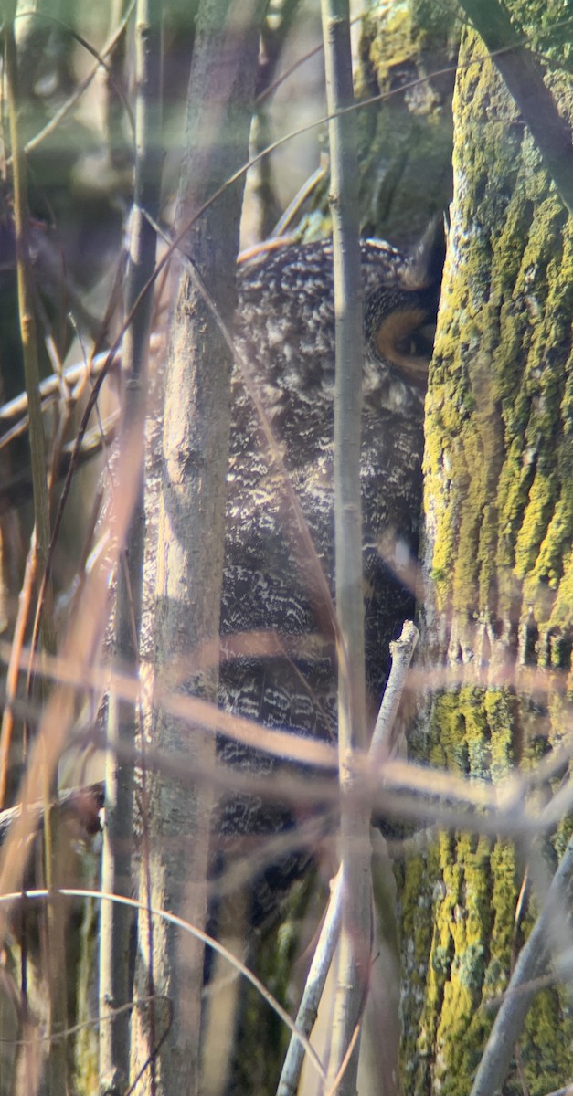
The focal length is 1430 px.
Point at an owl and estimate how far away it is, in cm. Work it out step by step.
Location: (271, 517)
Opposite edges: (255, 922), (365, 243)
Apparent span = √((365 - 255)² + (922 - 243)²) = 688 px
True span ≈ 32.0 cm
Distance from the camera = focal length × true span / apparent span = 1430 × 32.0 / 688 = 66.5 cm
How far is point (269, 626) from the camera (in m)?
0.643
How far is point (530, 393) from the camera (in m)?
0.532
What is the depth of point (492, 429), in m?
0.543
